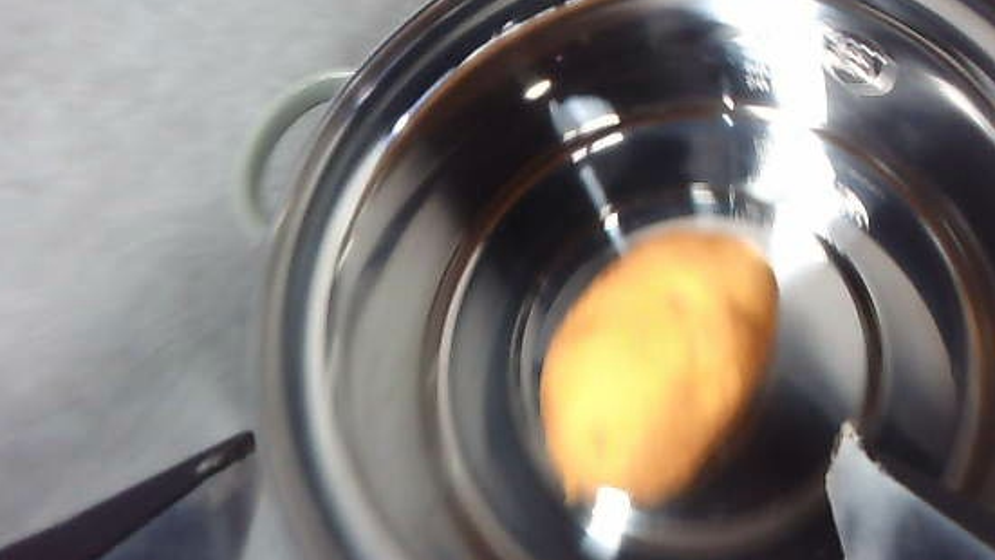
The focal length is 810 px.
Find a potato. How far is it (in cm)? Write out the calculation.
Position in the image: (658, 364)
Edge pixels: (569, 499), (739, 234)
Span in the image = sqrt((739 - 569)^2 + (499 - 234)^2) = 315 px
Actual span: about 9.7 cm
Depth = focal length * actual span / span in the image = 810 * 9.7 / 315 = 24.9 cm
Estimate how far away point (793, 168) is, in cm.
28.3
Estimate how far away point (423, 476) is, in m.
0.260
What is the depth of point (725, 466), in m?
0.291
